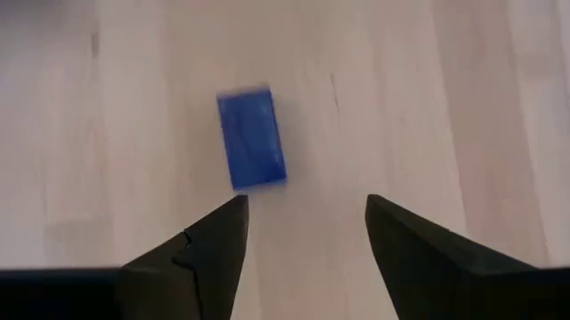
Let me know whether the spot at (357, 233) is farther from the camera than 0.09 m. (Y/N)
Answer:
Y
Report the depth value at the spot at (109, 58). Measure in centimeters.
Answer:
I'd say 20.2 cm.
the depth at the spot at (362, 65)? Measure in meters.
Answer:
Roughly 0.197 m from the viewpoint.
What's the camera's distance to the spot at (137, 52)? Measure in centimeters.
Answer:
That's 20.2 cm.
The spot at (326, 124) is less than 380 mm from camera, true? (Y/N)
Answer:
Y
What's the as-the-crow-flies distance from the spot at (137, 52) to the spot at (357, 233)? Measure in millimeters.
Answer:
Straight line: 196 mm.
